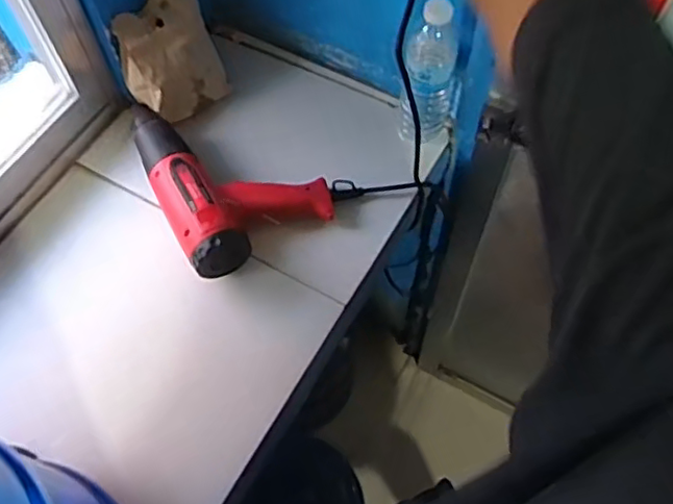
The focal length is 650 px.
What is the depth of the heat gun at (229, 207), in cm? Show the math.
Edges: (138, 104), (228, 274)
Physical size: about 23.6 cm
Size in the image = sqrt((228 - 138)^2 + (274 - 104)^2) = 192 px
Distance = focal length * physical size / size in the image = 650 * 23.6 / 192 = 79.9 cm
